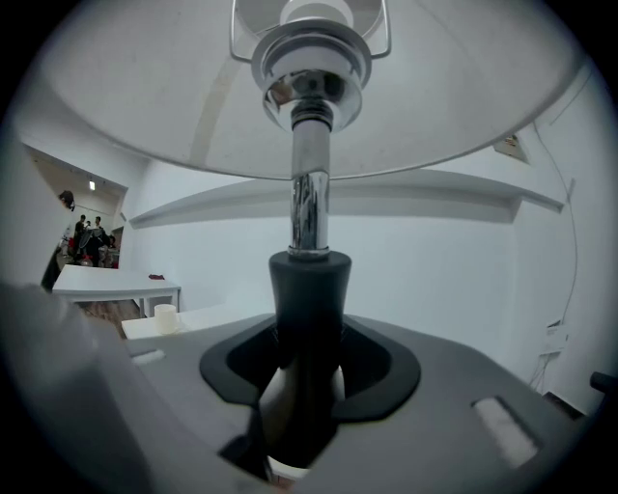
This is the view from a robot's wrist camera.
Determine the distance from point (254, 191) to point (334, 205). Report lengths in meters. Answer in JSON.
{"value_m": 0.485}
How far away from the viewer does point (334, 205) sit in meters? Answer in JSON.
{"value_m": 0.675}
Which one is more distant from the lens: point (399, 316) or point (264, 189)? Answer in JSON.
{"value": "point (264, 189)"}
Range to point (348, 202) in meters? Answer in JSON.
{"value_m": 0.658}
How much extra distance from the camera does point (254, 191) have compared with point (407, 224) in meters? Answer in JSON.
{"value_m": 0.235}
